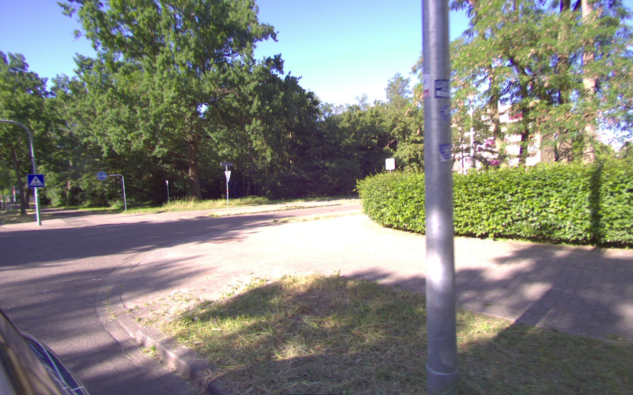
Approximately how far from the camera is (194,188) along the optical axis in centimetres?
3383

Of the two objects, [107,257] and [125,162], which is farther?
[125,162]

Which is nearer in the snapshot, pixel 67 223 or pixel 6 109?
pixel 67 223

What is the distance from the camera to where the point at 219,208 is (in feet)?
84.2

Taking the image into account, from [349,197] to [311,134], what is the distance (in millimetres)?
11659

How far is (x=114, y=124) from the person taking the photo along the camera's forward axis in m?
21.8

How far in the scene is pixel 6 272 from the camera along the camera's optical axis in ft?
22.2

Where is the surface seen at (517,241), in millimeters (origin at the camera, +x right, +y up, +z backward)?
(4097, -869, -6541)

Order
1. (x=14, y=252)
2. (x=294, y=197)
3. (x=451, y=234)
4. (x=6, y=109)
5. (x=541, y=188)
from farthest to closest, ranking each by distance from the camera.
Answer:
(x=294, y=197)
(x=6, y=109)
(x=14, y=252)
(x=451, y=234)
(x=541, y=188)

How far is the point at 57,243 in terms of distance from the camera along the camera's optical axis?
35.5 feet

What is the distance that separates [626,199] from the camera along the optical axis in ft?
17.3

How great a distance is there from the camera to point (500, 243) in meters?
6.50

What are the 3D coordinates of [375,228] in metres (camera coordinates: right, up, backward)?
(1.95, -0.97, -10.07)

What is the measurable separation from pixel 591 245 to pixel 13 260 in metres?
12.4

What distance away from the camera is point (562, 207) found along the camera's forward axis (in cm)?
597

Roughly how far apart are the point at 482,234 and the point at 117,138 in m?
23.0

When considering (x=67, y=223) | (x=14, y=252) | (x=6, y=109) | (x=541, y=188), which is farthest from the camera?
(x=6, y=109)

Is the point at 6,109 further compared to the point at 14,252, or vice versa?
the point at 6,109

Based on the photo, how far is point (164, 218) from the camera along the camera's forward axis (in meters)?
20.4

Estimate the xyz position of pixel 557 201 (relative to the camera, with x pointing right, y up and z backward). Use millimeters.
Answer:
(4458, -99, -5953)

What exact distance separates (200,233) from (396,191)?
25.7 feet

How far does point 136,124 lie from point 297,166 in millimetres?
22575

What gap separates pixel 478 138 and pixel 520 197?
63.8m
